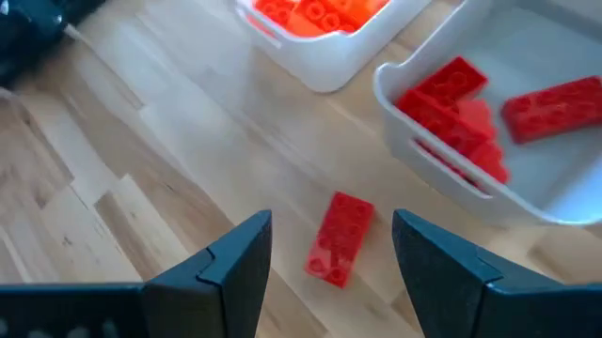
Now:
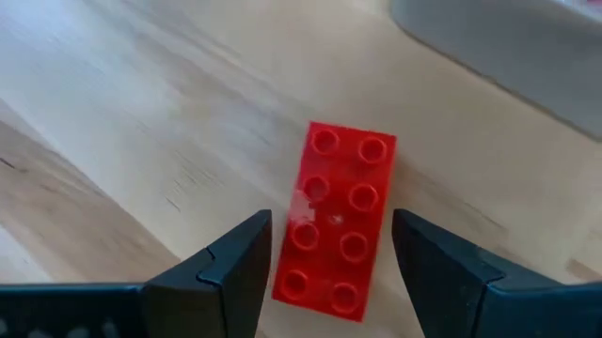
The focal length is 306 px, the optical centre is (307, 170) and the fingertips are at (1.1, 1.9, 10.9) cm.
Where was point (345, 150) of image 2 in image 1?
[348, 207]
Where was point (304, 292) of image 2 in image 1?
[319, 269]
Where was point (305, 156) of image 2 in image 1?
[330, 207]
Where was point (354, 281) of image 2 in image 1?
[342, 267]
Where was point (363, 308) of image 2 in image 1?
[344, 281]
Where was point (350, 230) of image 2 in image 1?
[344, 243]
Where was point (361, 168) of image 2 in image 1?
[354, 217]
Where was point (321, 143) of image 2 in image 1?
[338, 202]
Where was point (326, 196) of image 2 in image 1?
[336, 227]
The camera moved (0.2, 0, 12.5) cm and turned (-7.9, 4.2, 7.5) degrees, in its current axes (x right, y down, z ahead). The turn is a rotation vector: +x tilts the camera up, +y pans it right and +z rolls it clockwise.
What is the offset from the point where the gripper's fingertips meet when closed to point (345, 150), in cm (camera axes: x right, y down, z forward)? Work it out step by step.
Match in image 1: (348, 207)
Lens distortion: small, but there's too little parallax to triangulate reliably
Depth ≈ 10.9 cm
Right of the camera = (x − centre x) × depth ÷ focal length = (345 − 307) × 10.9 ÷ 306 = 1.4 cm
Down from the camera = (y − centre y) × depth ÷ focal length = (150 − 170) × 10.9 ÷ 306 = -0.7 cm
Offset = (right, down, depth) − fingertips = (1.4, -0.7, 10.9) − (1.1, 1.9, 10.9) = (0.3, -2.6, 0.0) cm
Between the fingers? no
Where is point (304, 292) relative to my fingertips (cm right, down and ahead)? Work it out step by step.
Match in image 1: (319, 269)
Lens distortion: small
Without the rotation = (319, 269) rotated by (7.9, -4.2, -7.5) degrees = (306, 223)
Shift in y = 223 − 292 = -69 px
Pixels from centre = 223 − 170 = 53 px
Depth = (focal length × move down − pixels from centre × move ahead) ÷ shift = (306 × 0 − 53 × 12.5) ÷ (-69) = (0 − 662.5) ÷ (-69) = -662.5 ÷ (-69) = 9.6 cm
Right of the camera = (x − centre x) × depth ÷ focal length = (304 − 307) × 9.6 ÷ 306 = -0.1 cm
Down from the camera = (y − centre y) × depth ÷ focal length = (292 − 170) × 9.6 ÷ 306 = 3.8 cm
Offset = (right, down, depth) − fingertips = (-0.1, 3.8, 9.6) − (1.1, 1.9, 10.9) = (-1.2, 1.9, -1.3) cm
Between the fingers? maybe
